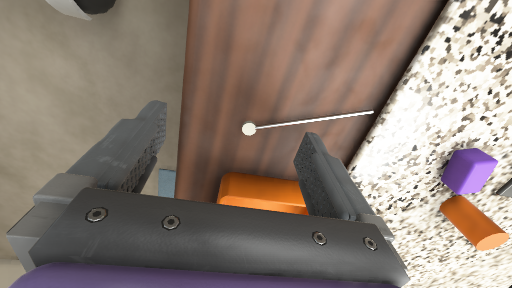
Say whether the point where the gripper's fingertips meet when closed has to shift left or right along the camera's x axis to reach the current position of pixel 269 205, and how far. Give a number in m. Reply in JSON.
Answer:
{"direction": "right", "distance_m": 0.029}

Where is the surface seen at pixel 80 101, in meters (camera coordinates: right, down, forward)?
(-0.740, -0.179, 0.907)

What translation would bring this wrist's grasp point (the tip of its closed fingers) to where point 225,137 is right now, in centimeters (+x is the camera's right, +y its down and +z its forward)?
(-1.3, 0.1, 3.7)

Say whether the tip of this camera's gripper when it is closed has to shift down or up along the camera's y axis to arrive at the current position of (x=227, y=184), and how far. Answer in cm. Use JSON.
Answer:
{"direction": "down", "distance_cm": 4.3}

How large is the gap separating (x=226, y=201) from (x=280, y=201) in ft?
0.22

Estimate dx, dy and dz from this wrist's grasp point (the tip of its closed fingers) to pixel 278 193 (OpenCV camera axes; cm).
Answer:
(3.4, 5.2, 4.3)

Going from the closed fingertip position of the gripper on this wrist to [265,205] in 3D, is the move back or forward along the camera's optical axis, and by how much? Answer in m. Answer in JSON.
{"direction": "forward", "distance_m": 0.083}

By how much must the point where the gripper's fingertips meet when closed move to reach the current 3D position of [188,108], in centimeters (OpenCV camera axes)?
(-4.1, -2.2, 2.0)

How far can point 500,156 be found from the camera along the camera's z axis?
20.4 centimetres

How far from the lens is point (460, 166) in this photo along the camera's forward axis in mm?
190

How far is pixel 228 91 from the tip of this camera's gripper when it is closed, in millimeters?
38

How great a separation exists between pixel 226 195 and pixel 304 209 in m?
0.10

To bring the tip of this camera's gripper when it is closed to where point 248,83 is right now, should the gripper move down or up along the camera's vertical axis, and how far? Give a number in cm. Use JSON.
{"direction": "up", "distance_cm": 4.0}

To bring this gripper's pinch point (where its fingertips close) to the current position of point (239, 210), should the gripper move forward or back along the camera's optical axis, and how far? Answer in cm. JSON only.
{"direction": "back", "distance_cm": 8.6}

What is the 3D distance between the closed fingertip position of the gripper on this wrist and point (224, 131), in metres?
0.04

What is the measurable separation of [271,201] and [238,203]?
0.06m

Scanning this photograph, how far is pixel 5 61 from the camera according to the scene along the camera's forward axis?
2.651ft

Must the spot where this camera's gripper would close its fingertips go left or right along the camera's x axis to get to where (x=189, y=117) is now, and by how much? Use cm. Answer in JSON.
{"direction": "left", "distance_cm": 4.1}

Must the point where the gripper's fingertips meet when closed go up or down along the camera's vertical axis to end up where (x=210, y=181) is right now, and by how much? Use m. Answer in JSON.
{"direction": "down", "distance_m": 0.044}

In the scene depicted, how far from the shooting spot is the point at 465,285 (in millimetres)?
355
